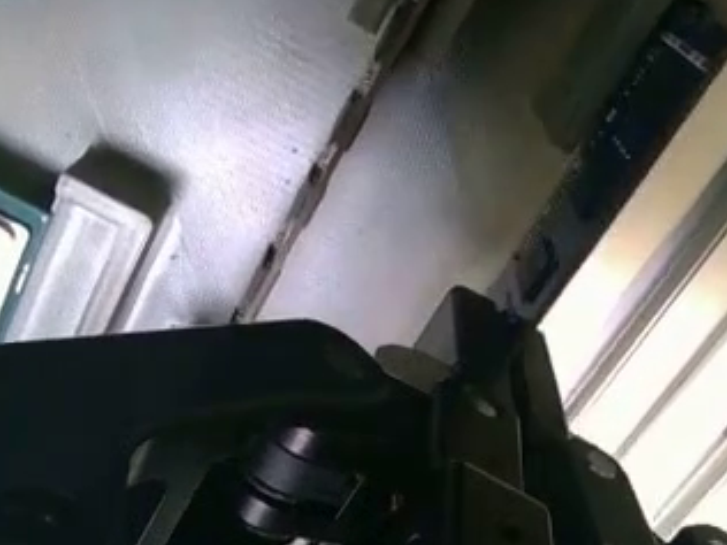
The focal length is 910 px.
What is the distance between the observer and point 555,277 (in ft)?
0.46

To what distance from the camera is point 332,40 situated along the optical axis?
16.3 centimetres

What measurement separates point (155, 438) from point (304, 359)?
0.085 ft

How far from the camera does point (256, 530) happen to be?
0.10 m

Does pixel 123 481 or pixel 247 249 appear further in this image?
pixel 247 249

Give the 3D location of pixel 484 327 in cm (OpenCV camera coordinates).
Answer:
(1.9, 0.9, 14.4)

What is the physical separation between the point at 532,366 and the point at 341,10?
0.07 meters

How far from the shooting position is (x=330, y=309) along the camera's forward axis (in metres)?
0.18

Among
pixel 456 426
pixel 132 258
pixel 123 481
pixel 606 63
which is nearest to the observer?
pixel 123 481

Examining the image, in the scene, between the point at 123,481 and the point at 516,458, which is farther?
the point at 516,458

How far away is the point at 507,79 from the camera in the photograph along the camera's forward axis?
0.539 ft

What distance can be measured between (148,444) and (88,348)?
0.044 feet

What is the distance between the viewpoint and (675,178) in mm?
176

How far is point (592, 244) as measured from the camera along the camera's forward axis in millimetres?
137

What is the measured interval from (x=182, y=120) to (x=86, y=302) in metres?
0.04

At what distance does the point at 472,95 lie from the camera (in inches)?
6.49

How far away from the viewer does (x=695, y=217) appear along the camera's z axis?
0.586 feet

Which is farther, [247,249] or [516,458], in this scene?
[247,249]

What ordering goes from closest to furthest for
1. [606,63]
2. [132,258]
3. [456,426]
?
[456,426], [606,63], [132,258]

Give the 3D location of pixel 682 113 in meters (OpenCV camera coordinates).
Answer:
(0.046, -0.023, 0.130)

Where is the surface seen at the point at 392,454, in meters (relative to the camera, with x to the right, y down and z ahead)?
(0.003, 0.022, 0.109)

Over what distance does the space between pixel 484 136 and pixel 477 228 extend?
0.057ft

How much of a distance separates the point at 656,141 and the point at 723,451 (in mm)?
99
